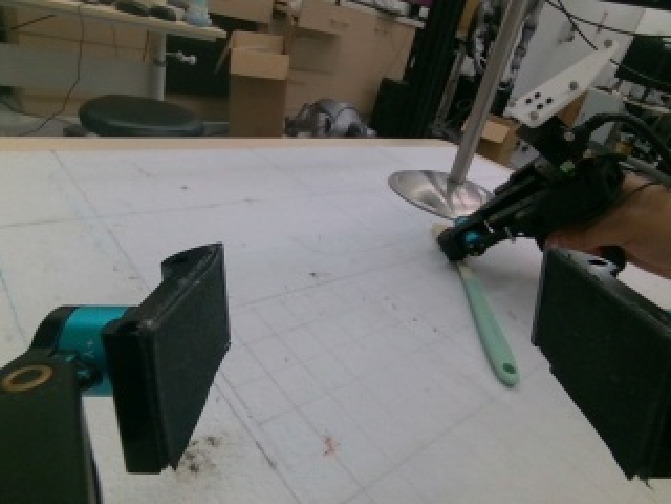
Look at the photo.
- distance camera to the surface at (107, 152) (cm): 42.5
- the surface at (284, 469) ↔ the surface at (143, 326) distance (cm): 14.2
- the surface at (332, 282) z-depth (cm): 31.3
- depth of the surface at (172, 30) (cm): 146.0
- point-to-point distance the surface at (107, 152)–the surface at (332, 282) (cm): 26.4
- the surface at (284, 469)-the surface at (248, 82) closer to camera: surface at (284, 469)
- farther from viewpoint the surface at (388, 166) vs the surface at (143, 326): surface at (388, 166)
